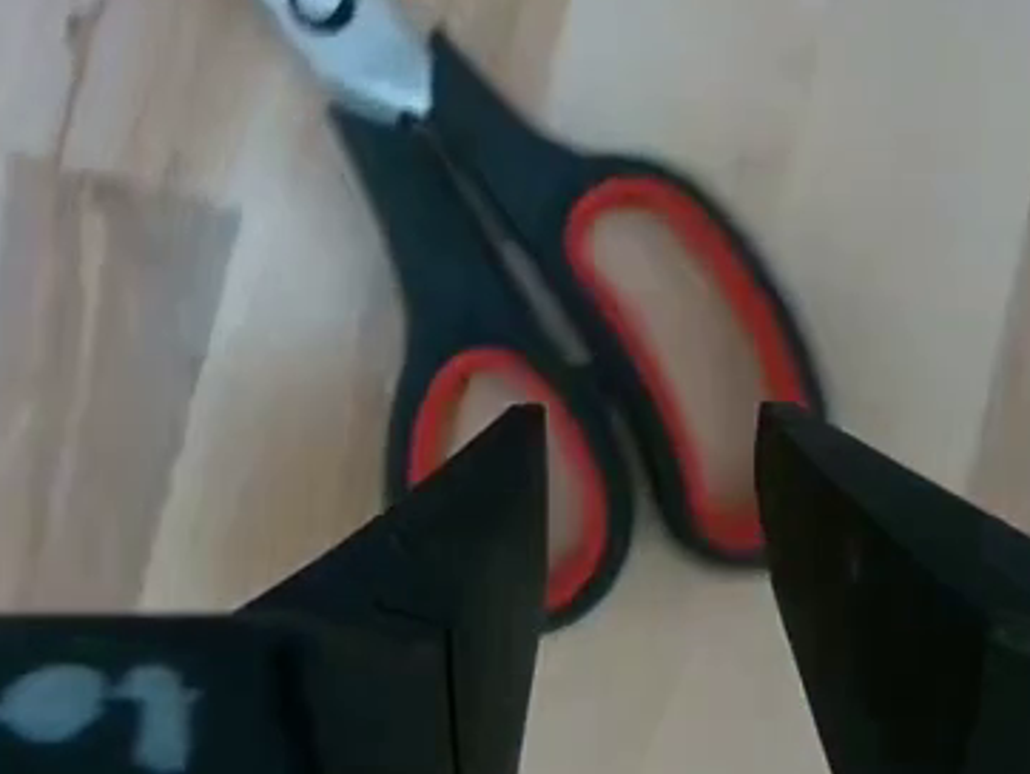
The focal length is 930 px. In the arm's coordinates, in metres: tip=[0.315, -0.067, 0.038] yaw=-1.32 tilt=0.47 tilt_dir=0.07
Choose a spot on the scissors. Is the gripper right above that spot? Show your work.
Scissors: pixel (573, 379)
Spot straight below the gripper: (619, 430)
Offset right in the picture ≈ -0.007 m
Offset up in the picture ≈ 0.008 m
Picture right, in the arm's axes = (cos(yaw), sin(yaw)) = (cos(-1.32), sin(-1.32)) = (0.248, -0.969)
Picture up, in the arm's axes = (-sin(yaw), cos(yaw)) = (0.969, 0.248)
Move = offset right * picture right + offset up * picture up = -0.007 * (0.248, -0.969) + 0.008 * (0.969, 0.248) = (0.006, 0.009) m
Goal = tip + move = (0.315, -0.067) + (0.006, 0.009) = (0.321, -0.058) m
Distance to move = sqrt(0.006^2 + 0.009^2) = 0.011 m
Lined up (within 0.02 m)? 0.011 < 0.02, so yes
